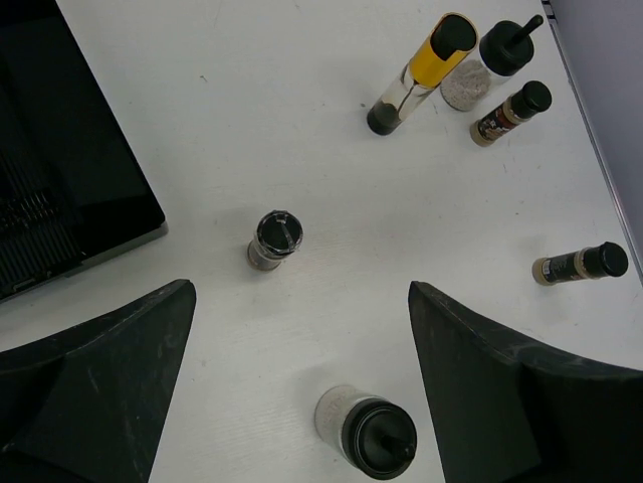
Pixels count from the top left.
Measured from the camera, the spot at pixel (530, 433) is 65 millimeters away.
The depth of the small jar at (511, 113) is 493 millimeters.
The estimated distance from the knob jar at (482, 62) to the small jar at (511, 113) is 73 millimeters.
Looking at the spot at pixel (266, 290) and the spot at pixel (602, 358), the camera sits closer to the spot at pixel (266, 290).
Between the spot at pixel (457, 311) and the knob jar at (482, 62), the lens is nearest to the spot at pixel (457, 311).
